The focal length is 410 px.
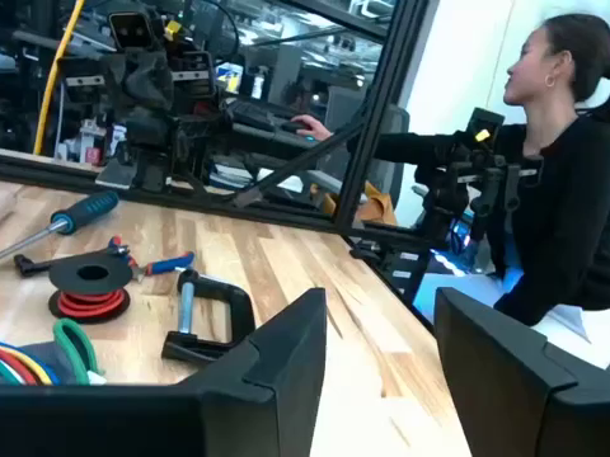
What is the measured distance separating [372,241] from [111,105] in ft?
1.790

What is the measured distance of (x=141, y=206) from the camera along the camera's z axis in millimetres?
702

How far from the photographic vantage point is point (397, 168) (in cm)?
187.1

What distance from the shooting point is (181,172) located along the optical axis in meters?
0.755

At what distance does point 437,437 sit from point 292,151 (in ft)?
2.925

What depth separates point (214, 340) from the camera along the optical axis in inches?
15.88

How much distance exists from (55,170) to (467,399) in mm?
774

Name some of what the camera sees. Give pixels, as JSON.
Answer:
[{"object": "person", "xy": [559, 191]}]

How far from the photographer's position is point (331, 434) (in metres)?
0.324

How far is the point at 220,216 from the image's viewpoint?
0.755 meters

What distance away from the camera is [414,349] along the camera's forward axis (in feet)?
1.575

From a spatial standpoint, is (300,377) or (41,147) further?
(41,147)

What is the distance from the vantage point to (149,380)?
13.16 inches

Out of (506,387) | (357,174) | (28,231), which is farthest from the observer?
(357,174)

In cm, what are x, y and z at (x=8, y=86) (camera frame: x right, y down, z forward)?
(-132.5, -63.5, 193.4)

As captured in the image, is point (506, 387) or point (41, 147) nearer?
point (506, 387)

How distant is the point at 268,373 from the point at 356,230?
0.789 metres

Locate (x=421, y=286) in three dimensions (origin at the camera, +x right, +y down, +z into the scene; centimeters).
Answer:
(27.0, 13.4, 93.3)
